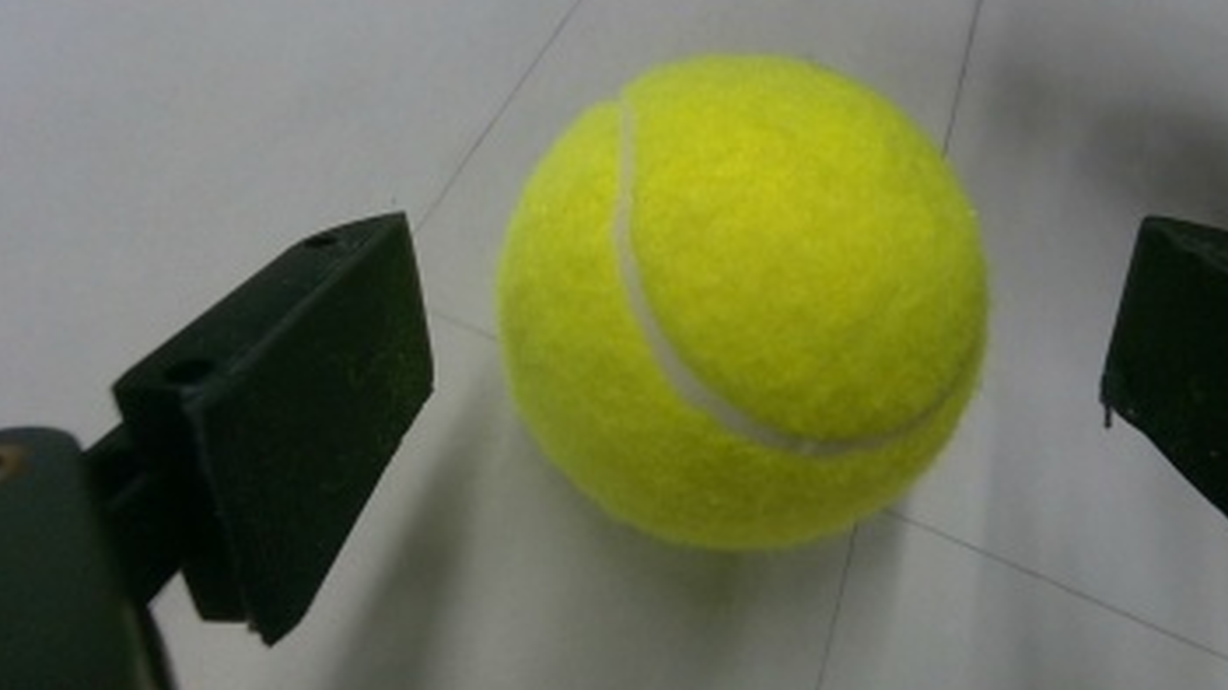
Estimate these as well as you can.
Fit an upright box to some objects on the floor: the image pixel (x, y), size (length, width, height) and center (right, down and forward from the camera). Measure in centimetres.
- yellow tennis ball: [743, 299]; [5.5, 4.6, 6.5]; [1.2, 0.2, 10.2] cm

